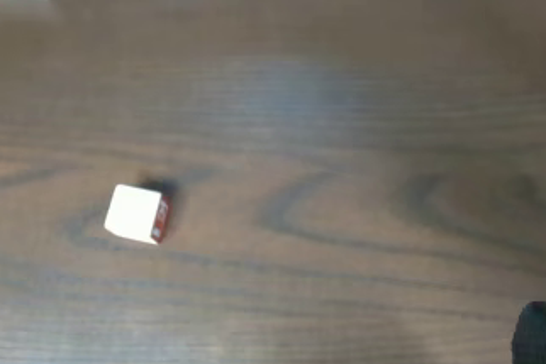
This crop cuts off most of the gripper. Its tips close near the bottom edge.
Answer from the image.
On which side, left or right, of the fingers is the cube at <136, 219>?
A: right B: left

B

How much more forward travel do the fingers need to be level with the cube at <136, 219>?
A: 0.105 meters B: 0.229 meters

B

